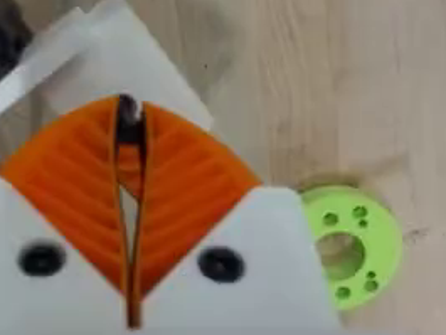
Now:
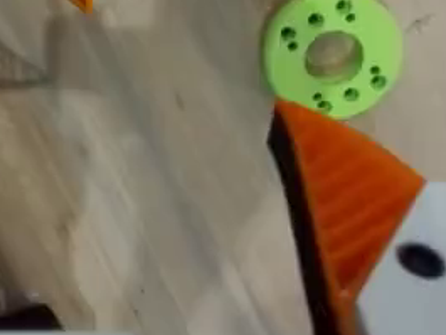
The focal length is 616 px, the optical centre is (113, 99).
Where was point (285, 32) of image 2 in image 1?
hidden
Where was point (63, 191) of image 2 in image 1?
hidden
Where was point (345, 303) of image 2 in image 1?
on the gripper
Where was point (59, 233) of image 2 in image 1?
out of view
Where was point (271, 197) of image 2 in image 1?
out of view
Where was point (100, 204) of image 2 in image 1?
out of view
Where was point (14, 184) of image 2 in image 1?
out of view
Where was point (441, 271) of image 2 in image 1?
on the gripper
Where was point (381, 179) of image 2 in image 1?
on the gripper
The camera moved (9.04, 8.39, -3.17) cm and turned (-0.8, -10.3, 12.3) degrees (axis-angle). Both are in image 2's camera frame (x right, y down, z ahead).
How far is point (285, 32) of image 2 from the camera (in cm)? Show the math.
Match in image 1: hidden, so can't triangulate
Estimated depth ≈ 41.0 cm
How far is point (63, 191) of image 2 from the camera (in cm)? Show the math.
Match in image 1: hidden, so can't triangulate
Estimated depth ≈ 47.1 cm
